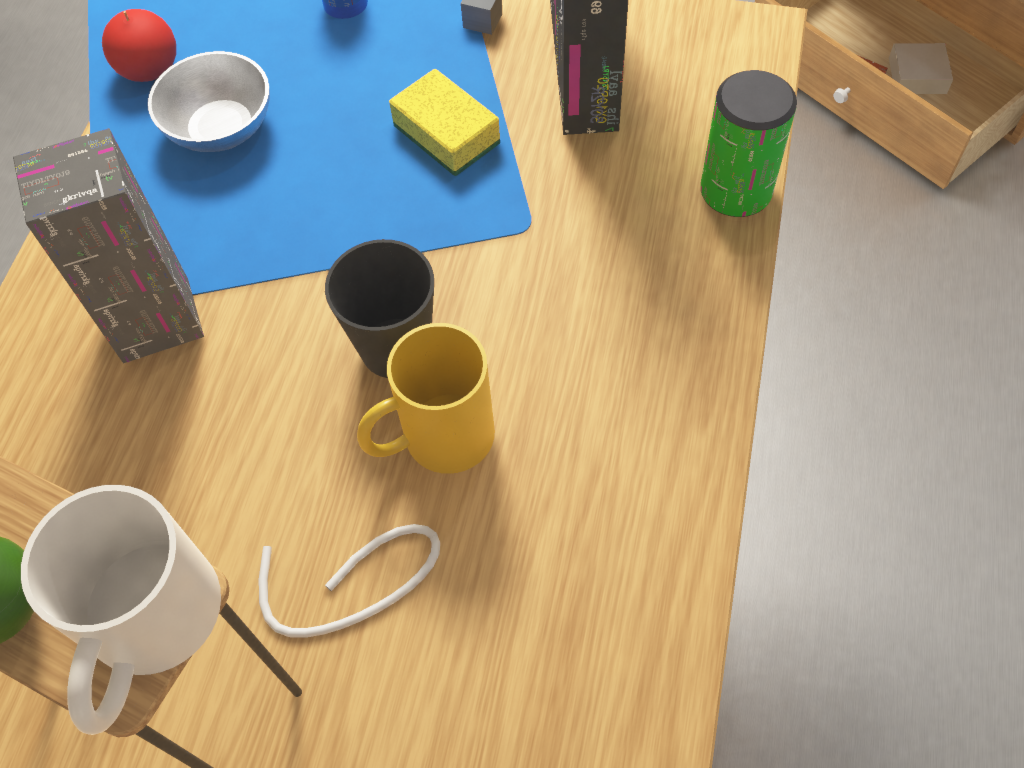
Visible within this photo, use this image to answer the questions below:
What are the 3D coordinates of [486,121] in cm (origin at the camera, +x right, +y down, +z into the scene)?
(-2.4, -24.2, 99.7)

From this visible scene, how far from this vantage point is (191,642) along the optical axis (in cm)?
53.4

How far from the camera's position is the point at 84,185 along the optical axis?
0.769m

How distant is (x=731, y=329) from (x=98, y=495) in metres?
0.571

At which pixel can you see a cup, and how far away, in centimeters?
(380, 296), 91.0 centimeters

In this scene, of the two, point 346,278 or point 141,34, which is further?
point 141,34

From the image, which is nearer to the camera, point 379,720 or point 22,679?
point 22,679

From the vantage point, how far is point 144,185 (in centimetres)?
102.1

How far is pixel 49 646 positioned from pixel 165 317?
397 millimetres

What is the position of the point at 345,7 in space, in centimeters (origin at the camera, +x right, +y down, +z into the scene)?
(-17.1, -38.6, 110.8)

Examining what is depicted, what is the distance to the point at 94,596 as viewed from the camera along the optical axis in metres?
0.556

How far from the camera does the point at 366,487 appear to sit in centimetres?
86.3

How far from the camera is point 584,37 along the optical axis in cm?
92.9

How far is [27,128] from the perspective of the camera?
217.7 cm

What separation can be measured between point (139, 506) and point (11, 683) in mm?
371

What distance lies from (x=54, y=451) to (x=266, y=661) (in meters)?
0.315

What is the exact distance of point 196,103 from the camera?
1.059 metres

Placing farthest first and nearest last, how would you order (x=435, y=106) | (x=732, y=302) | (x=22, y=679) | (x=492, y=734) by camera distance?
(x=435, y=106), (x=732, y=302), (x=492, y=734), (x=22, y=679)

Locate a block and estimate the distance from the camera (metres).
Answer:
(481, 15), 1.083 metres
